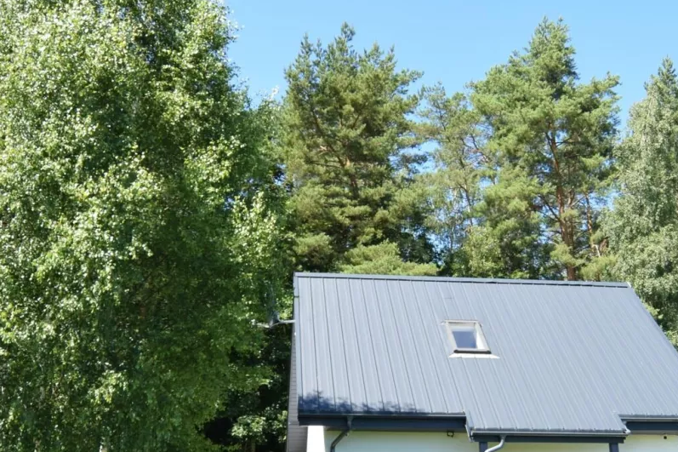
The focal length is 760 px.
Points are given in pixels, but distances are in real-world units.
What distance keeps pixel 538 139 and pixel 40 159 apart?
1001 inches

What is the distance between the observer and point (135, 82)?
11.3 metres

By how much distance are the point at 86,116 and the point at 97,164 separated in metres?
0.68

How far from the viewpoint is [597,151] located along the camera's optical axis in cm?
3246

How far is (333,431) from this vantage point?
14.3 meters

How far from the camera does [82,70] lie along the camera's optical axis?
35.5ft

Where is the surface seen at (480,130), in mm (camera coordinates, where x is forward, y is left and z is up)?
(37001, -6930, 4649)

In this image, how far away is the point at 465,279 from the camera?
61.1ft

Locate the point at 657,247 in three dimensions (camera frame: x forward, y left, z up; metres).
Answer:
(25.91, -11.04, -0.74)

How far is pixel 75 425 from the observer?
10.0 metres

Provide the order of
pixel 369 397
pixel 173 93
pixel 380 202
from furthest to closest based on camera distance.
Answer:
pixel 380 202
pixel 369 397
pixel 173 93

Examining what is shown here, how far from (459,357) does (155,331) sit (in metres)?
7.29

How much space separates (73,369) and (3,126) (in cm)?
344

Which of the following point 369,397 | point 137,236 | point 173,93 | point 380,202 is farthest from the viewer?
point 380,202

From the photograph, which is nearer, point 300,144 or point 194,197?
point 194,197

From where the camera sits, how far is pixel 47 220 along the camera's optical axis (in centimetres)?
1008

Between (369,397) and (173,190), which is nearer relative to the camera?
(173,190)

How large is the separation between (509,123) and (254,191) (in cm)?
1803

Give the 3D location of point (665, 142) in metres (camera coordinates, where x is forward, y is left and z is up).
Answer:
(27.23, -11.89, 3.03)

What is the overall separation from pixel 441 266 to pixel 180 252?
837 inches

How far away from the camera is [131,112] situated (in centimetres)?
1140

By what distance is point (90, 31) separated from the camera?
11581 millimetres

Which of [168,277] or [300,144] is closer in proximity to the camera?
[168,277]
